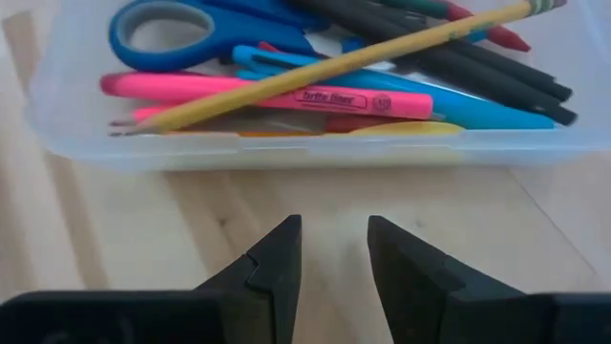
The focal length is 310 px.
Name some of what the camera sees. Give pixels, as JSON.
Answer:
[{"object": "yellow pencil", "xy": [325, 67]}, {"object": "pink highlighter", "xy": [287, 95]}]

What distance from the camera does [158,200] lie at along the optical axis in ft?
0.448

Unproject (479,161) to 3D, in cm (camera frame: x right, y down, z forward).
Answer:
(8.0, -0.6, 14.3)

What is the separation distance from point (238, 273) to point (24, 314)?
0.115 ft

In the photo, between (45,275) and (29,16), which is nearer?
(45,275)

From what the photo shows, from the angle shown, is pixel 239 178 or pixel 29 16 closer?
pixel 239 178

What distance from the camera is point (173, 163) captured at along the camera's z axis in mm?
137

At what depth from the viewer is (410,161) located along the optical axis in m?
0.140

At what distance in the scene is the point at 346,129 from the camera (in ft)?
0.473

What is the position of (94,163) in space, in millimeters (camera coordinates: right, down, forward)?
(-97, -5, 141)

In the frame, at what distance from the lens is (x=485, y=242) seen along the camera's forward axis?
133 millimetres

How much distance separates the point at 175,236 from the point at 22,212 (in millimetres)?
68

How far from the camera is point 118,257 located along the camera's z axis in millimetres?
128

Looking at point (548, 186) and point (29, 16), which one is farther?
point (29, 16)

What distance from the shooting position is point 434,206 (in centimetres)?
13.8

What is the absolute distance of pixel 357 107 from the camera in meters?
0.133

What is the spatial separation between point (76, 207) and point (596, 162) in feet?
0.787

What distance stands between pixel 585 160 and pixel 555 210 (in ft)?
0.108
